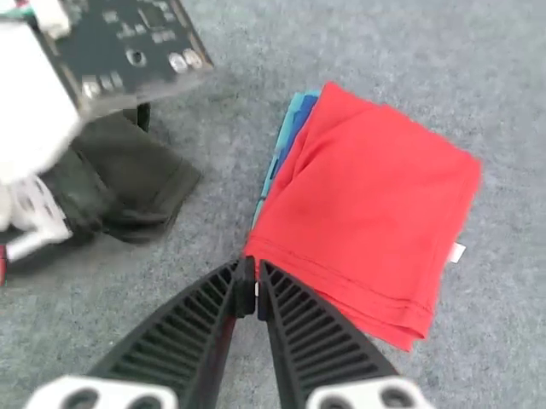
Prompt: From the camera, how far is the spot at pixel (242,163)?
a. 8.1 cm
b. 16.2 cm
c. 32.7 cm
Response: c

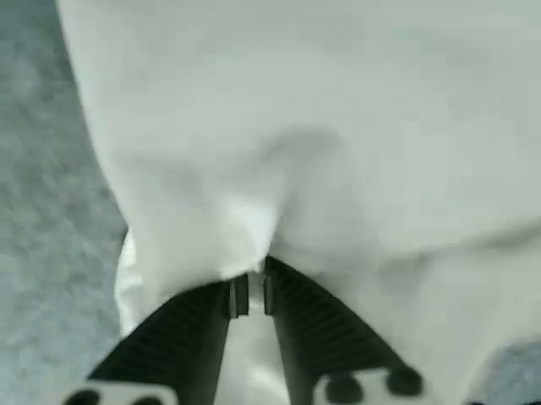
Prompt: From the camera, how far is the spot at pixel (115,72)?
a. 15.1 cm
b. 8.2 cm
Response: b

